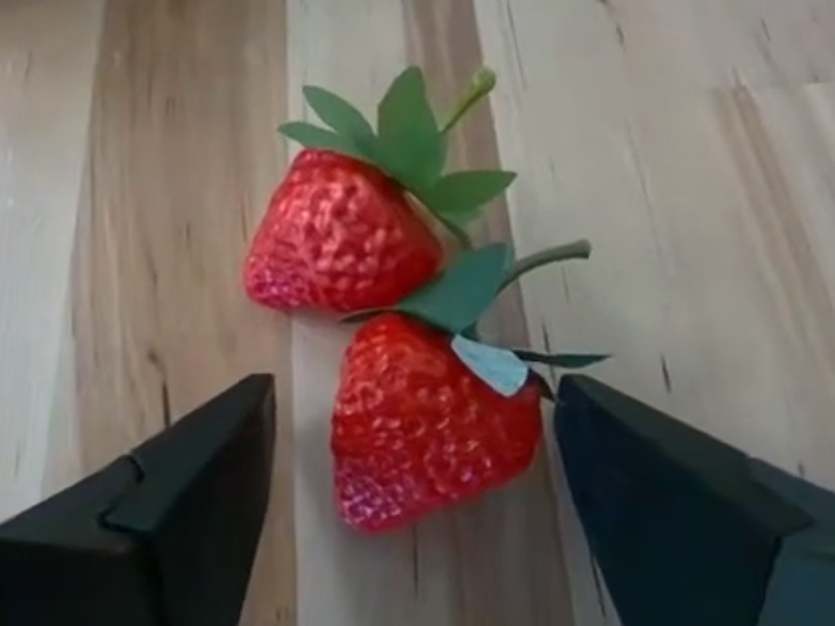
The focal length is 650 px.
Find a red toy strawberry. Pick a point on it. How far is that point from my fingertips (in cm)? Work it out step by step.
Where the fingertips would meet: at (430, 409), depth ≈ 11.0 cm
Red toy strawberry: at (438, 400), depth ≈ 8.9 cm
Ahead = object depth - fingertip depth = 8.9 - 11.0 = -2.1 cm
Right of the fingertips ≈ -0.1 cm
Down from the fingertips ≈ -0.5 cm
Straight-line distance = √(ahead² + right² + down²) = √((-2.1)² + (-0.1)² + (-0.5)²) = 2.2 cm
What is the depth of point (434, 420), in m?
0.089
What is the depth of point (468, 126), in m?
0.138
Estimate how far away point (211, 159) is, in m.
0.137
